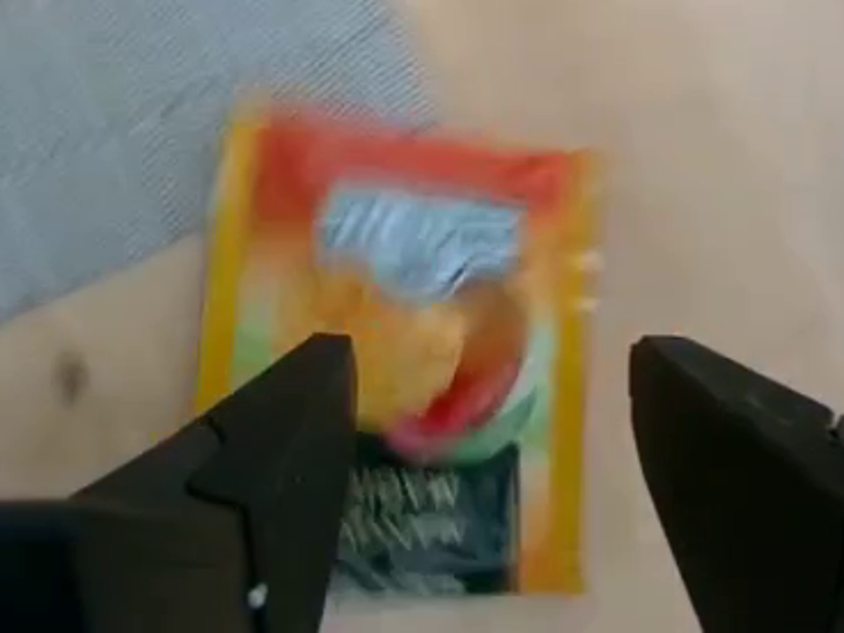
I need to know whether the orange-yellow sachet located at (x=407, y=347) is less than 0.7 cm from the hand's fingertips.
No
